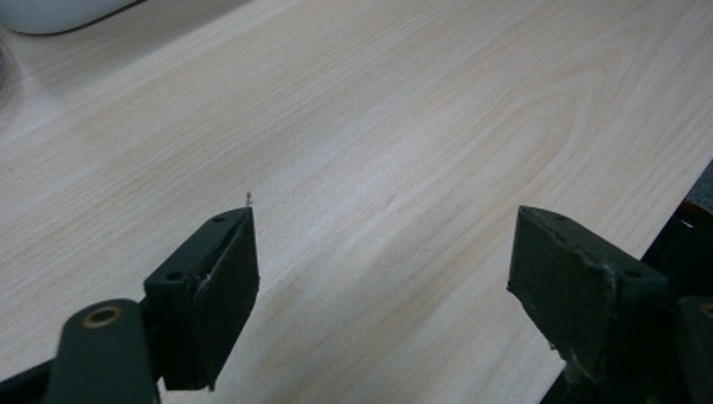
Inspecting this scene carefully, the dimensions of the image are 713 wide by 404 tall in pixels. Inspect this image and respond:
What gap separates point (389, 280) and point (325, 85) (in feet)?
0.298

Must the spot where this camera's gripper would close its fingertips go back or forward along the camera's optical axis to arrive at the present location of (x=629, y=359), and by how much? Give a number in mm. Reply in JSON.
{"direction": "back", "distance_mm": 54}

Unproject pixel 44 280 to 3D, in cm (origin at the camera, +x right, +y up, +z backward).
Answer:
(-10.2, -2.5, -11.8)

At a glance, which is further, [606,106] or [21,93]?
[606,106]

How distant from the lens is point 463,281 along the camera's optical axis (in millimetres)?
129

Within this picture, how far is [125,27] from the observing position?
16.9 cm

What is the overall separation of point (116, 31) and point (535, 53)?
0.662 ft

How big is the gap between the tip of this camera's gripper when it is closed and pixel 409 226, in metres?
0.026

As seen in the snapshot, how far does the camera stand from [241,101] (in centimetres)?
15.6

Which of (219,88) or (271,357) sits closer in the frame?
(271,357)

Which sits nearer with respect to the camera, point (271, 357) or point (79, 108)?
point (271, 357)

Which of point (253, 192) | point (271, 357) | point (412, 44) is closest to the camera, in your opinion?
point (271, 357)

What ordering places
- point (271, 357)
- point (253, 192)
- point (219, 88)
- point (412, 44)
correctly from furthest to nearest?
point (412, 44)
point (219, 88)
point (253, 192)
point (271, 357)

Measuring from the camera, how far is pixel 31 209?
0.128 meters

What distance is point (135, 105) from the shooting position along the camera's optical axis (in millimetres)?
151

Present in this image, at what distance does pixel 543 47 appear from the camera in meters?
0.185

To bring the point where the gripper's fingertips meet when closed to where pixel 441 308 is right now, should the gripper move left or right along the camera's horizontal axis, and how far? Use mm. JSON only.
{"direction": "right", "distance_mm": 19}

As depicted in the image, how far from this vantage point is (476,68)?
175 millimetres

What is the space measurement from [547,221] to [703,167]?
14.2cm

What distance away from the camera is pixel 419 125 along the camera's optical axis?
158 mm

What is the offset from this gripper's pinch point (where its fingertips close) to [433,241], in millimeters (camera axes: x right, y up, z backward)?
(19, -7, -22)

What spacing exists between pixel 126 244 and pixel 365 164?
91mm

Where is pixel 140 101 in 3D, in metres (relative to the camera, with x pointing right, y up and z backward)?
(-0.091, 0.042, -0.152)

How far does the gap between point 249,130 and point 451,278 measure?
3.87 inches

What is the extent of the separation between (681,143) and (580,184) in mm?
59

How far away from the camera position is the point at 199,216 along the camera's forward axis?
13.2 centimetres

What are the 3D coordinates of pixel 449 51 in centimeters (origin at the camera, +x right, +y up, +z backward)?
(4.6, 7.4, -17.9)
